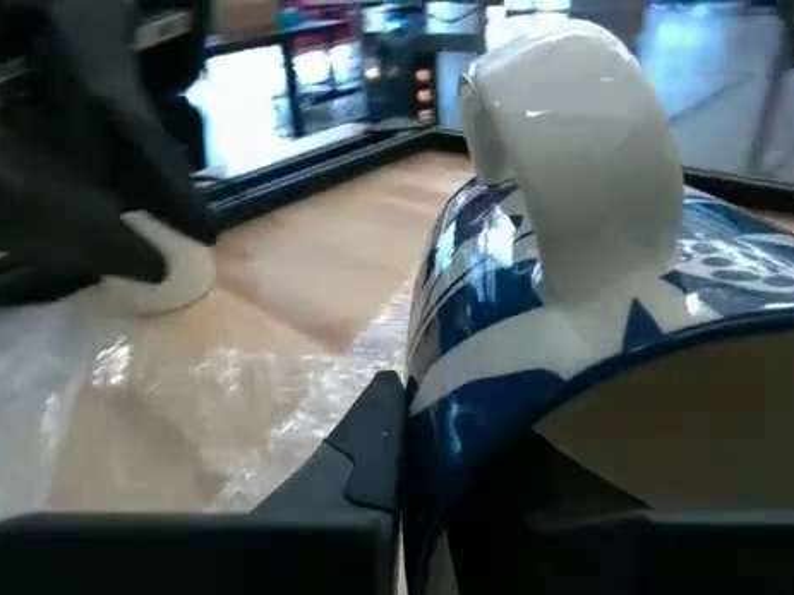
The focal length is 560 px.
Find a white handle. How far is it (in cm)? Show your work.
Location: (565, 120)
Edge pixels: (517, 179), (668, 129)
Span in pixels = √((668 - 517)² + (179 - 129)²) = 159 px
Real span ≈ 2.3 cm
Depth = focal length · real span / span in pixels = 560 · 2.3 / 159 = 8.1 cm
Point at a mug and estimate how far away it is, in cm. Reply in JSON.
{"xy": [657, 352], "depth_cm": 6.7}
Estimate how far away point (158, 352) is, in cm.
33.4
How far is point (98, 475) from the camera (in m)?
0.255
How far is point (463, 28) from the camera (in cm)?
283.0
